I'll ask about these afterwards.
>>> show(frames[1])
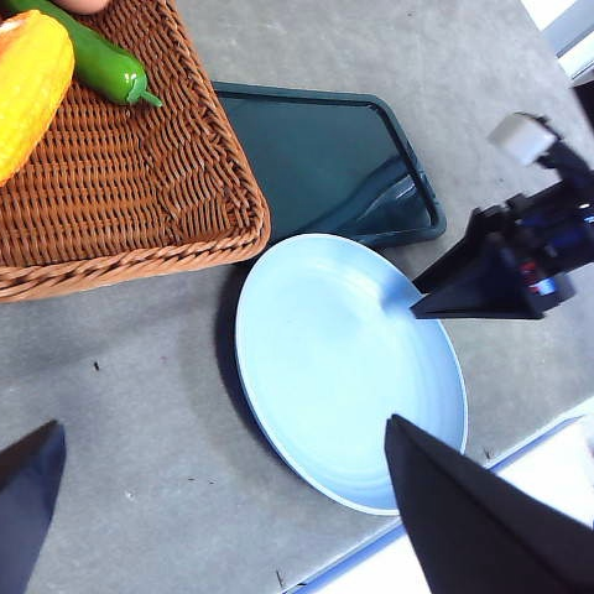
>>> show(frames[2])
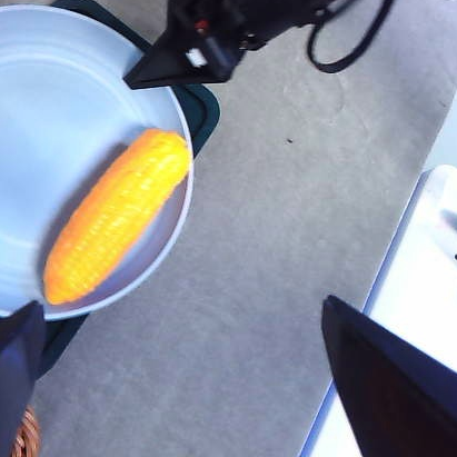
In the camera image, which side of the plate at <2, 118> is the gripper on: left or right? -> Right.
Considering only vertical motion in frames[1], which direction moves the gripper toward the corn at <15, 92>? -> Up.
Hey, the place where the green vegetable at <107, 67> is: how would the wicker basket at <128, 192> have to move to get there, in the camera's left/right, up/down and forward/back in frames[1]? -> Left: 1.2 centimetres, up: 7.9 centimetres, back: 0.7 centimetres.
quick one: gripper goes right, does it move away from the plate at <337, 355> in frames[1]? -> No.
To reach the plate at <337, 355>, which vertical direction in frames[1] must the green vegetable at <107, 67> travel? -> Down.
